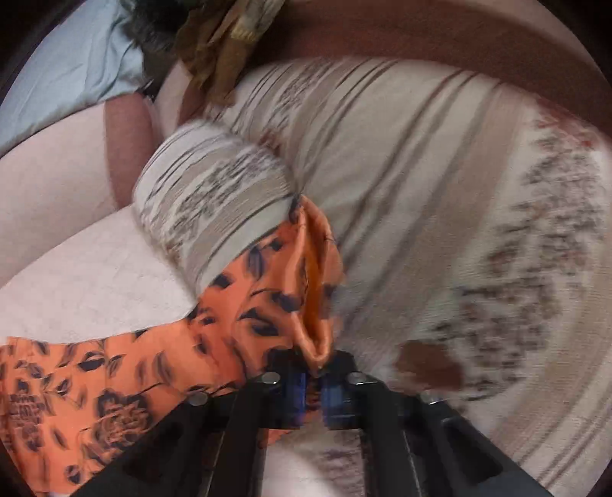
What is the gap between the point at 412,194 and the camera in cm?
12.9

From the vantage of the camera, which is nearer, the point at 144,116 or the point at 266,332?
the point at 266,332

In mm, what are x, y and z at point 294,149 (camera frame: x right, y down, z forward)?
(-14, -115, 210)

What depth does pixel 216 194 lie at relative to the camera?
0.227m

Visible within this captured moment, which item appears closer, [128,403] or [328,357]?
[328,357]

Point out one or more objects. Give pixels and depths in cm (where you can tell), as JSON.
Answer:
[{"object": "sleeve cuff", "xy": [318, 306]}, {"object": "striped beige cushion", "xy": [440, 190], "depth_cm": 11.7}]

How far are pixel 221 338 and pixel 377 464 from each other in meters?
0.150

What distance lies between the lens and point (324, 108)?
185mm

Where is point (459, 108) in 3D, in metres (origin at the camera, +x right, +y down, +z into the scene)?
(0.105, -0.111, 0.112)

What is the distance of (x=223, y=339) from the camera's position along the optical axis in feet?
0.542

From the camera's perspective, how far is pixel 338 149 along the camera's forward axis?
0.567 ft

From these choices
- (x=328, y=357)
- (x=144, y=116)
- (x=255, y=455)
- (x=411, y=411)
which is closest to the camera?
(x=255, y=455)

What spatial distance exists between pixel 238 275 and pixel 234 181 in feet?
0.376

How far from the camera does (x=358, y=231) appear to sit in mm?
151

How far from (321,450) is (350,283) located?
5.08 inches

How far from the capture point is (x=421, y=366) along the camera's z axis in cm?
10.5

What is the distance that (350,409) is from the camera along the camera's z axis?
0.245 feet

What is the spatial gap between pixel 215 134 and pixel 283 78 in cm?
12.8
